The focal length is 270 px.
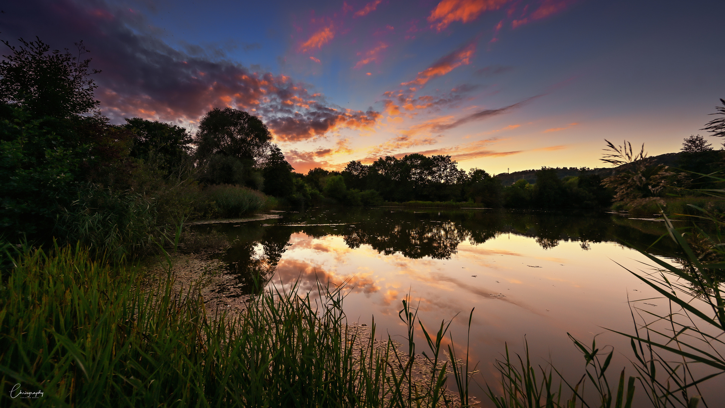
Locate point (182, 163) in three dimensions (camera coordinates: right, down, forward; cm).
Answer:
(-531, -118, 808)

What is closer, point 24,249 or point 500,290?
point 24,249

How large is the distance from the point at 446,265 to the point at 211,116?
2705 cm

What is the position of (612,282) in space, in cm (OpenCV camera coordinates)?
(412, 128, 452)

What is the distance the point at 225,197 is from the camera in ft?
44.3

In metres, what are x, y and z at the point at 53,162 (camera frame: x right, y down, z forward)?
(-4.73, -0.63, 4.20)

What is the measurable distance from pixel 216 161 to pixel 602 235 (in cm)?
2312

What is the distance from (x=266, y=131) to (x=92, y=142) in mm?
22925

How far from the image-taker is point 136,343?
57.6 inches

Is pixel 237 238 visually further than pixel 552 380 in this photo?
Yes

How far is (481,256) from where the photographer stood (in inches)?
255

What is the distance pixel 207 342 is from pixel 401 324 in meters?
2.14

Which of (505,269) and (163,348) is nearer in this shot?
(163,348)

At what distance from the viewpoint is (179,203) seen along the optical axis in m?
6.28

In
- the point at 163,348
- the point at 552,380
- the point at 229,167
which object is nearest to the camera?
the point at 163,348

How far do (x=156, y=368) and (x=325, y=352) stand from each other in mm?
891

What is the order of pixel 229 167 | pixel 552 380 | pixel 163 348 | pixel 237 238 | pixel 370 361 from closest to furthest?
pixel 370 361, pixel 163 348, pixel 552 380, pixel 237 238, pixel 229 167

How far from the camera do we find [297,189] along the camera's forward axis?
34.6m

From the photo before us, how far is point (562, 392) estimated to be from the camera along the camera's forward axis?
2107 mm

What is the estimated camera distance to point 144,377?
139 cm

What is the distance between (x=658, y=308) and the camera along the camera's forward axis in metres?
3.46

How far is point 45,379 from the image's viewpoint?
0.97m

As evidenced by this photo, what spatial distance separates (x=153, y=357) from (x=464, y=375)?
2.23 m
